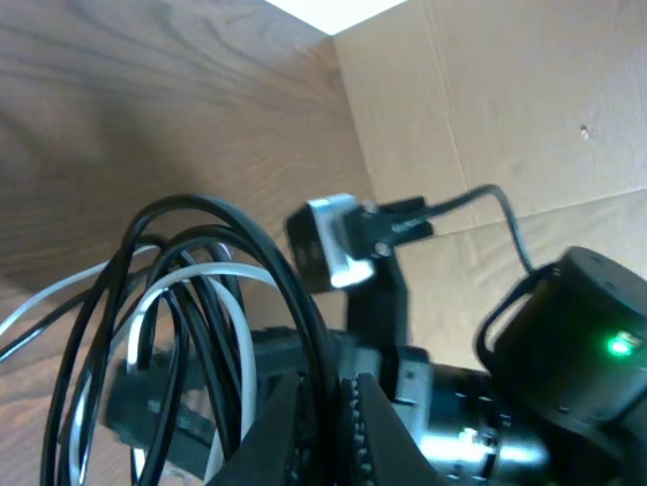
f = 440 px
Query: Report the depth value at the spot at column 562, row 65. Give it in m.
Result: The range from the camera to the spot at column 562, row 65 is 0.672 metres.
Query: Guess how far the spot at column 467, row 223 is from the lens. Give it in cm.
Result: The depth of the spot at column 467, row 223 is 78.7 centimetres.
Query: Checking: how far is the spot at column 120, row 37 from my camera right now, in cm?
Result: Looking through the camera, the spot at column 120, row 37 is about 35.7 centimetres away.
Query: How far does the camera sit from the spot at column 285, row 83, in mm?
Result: In this image, the depth of the spot at column 285, row 83 is roughly 603 millimetres.
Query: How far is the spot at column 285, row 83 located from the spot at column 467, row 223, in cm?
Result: The spot at column 285, row 83 and the spot at column 467, row 223 sit about 40.7 centimetres from each other.
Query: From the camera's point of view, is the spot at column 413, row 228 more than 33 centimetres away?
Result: no
